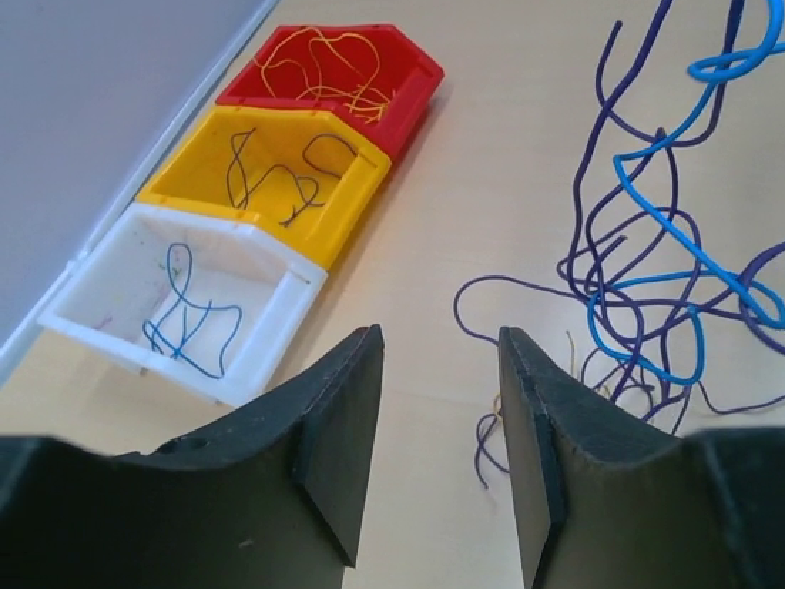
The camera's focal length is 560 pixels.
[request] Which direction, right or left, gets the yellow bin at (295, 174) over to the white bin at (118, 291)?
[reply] left
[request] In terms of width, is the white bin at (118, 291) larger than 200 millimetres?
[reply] no
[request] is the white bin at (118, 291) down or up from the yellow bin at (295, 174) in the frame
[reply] down
